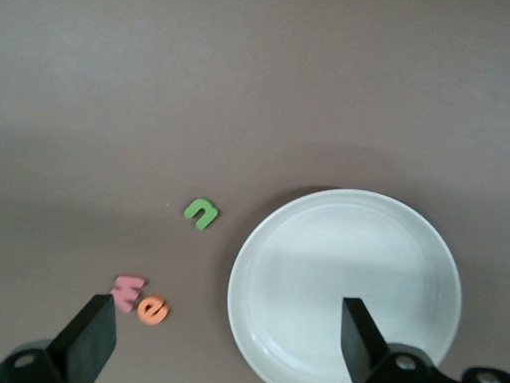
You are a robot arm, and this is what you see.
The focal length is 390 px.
[request] Checking: how far is the plate located at (335, 244) from my camera right now?
[reply] 0.341 metres
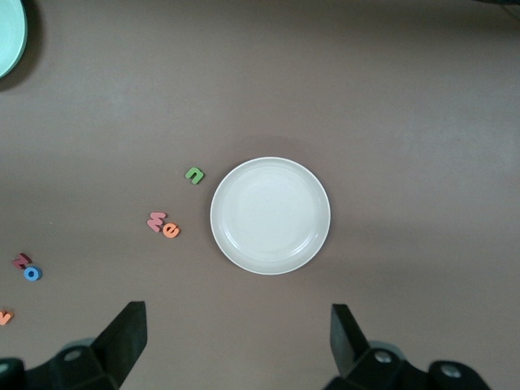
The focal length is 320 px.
[request] Checking: how far is the plate located at (270, 214) from my camera right now?
[reply] 0.537 metres
